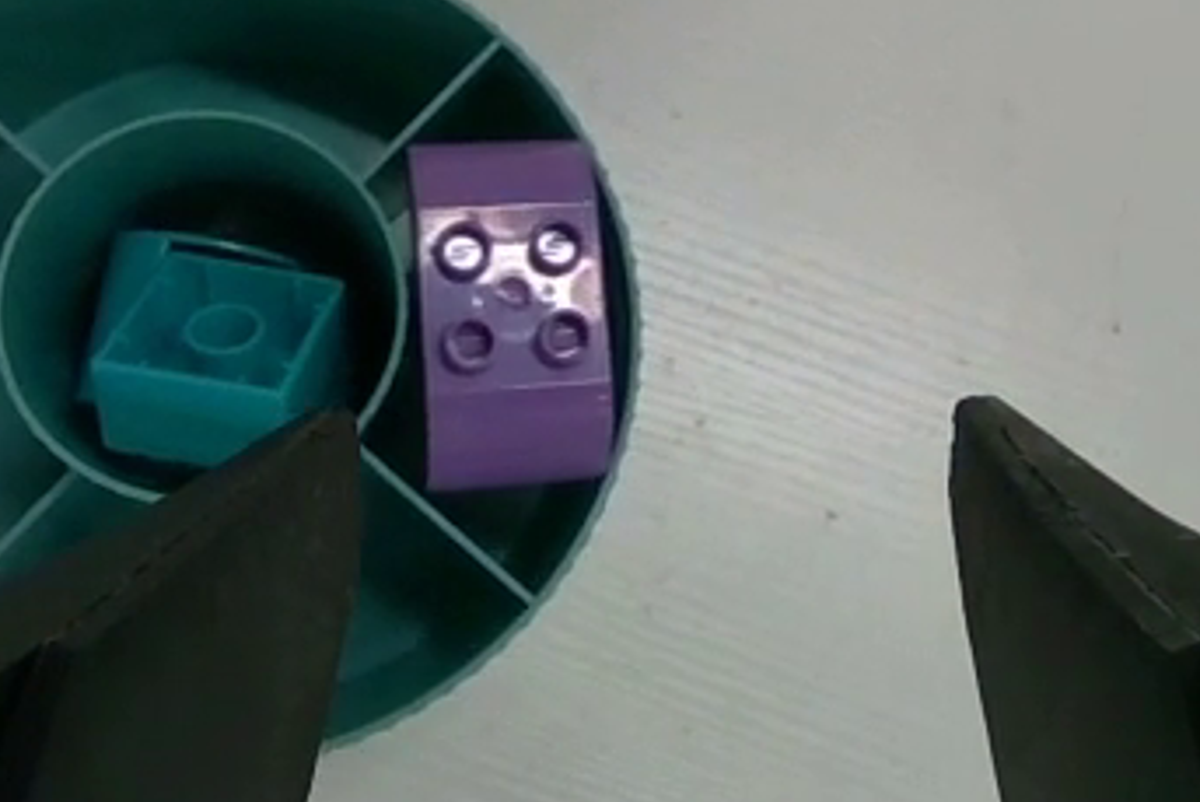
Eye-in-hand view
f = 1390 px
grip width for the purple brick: 3.1cm
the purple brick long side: 5.9cm
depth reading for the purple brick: 23.4cm
